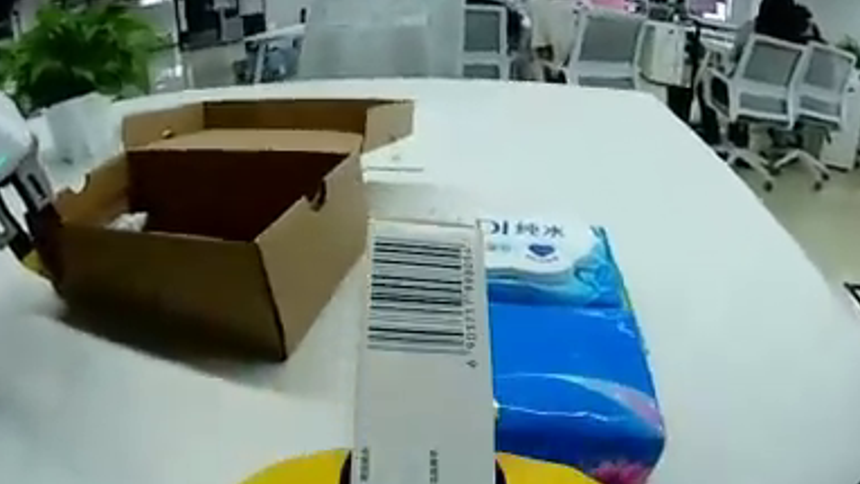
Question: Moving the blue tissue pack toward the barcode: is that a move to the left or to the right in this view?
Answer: left

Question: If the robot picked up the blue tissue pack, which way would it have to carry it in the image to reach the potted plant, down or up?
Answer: up

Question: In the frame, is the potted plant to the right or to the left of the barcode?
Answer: left

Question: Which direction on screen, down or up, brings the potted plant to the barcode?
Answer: down

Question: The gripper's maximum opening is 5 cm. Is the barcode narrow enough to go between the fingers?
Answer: yep

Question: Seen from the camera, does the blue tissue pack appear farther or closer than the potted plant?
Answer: closer

